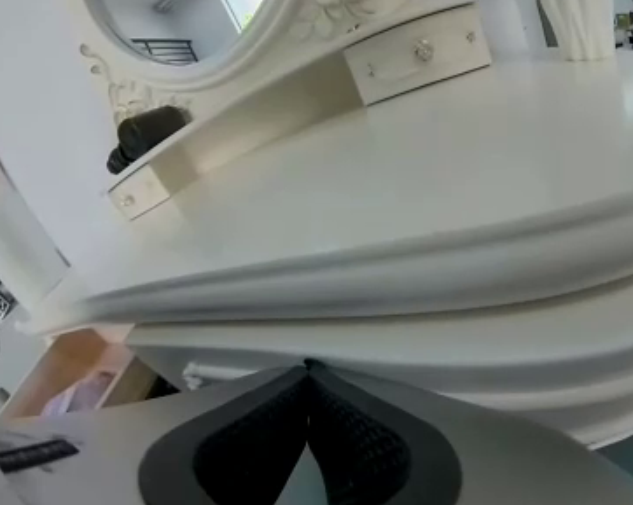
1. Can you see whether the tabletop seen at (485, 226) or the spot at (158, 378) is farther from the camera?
The spot at (158, 378)
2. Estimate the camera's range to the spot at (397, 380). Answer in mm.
100 millimeters
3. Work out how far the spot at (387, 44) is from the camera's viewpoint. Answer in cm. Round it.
25 centimeters
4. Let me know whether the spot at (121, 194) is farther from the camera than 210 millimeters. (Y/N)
Y
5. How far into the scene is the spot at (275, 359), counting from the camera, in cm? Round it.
12 centimeters
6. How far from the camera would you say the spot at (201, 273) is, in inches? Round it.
4 inches
